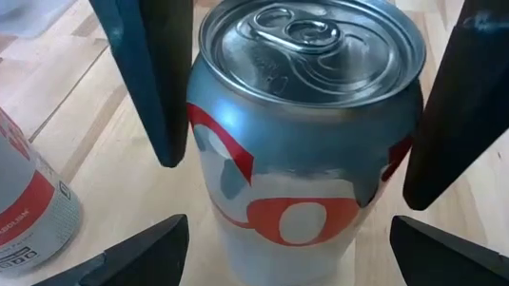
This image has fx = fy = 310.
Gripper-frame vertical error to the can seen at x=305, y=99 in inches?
That's 1.9 in up, gripper frame.
